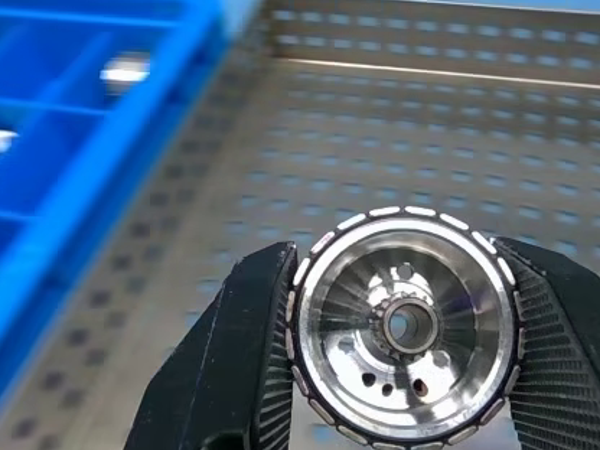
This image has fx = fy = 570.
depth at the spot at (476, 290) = 9 centimeters
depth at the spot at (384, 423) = 9 centimeters
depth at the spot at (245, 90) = 32 centimeters
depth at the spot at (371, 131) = 30 centimeters
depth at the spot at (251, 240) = 26 centimeters
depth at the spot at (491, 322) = 8 centimeters
